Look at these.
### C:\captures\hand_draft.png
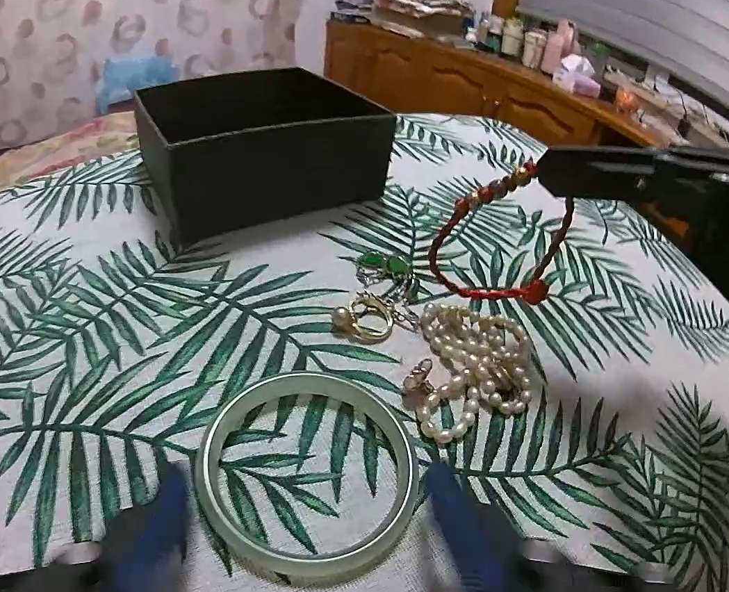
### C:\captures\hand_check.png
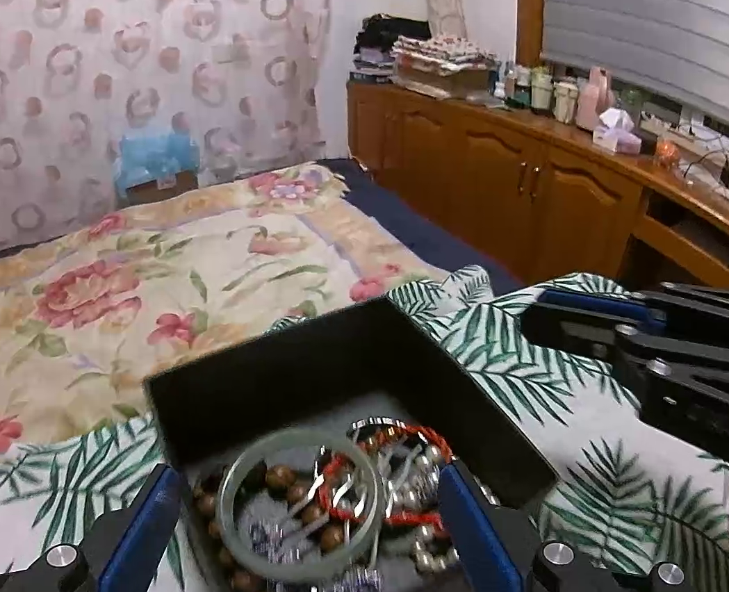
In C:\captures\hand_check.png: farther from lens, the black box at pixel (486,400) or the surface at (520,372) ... surface at (520,372)
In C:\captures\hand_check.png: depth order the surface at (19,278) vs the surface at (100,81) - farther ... surface at (100,81)
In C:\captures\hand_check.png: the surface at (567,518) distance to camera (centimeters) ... 18.0
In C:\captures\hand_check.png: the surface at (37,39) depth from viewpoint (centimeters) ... 111.8
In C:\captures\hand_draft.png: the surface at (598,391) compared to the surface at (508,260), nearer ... surface at (598,391)
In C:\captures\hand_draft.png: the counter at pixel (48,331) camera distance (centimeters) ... 15.2
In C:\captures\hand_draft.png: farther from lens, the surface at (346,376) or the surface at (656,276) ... surface at (656,276)
